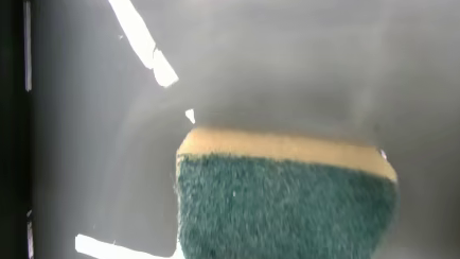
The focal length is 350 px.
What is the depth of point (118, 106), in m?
0.107
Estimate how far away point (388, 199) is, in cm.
8.4
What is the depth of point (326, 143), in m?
0.104
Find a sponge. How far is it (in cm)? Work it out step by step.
Position in the image: (287, 197)
Endpoints: (181, 241), (375, 247)
Apparent size = sqrt((375 - 181)**2 + (247 - 241)**2) = 194 px
True size ~ 4.9 cm
Depth = focal length * true size / apparent size = 350 * 4.9 / 194 = 8.8 cm
